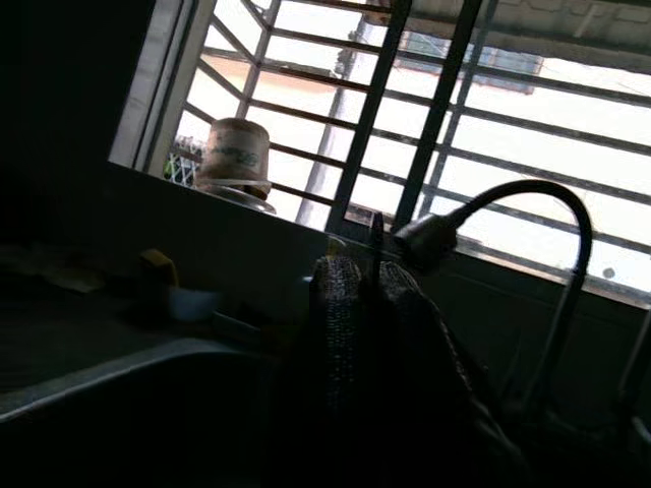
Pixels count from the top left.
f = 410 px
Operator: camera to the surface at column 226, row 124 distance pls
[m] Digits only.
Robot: 1.004
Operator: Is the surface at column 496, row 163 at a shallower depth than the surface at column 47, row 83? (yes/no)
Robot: Yes
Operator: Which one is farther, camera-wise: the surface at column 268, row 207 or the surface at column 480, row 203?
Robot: surface at column 268, row 207
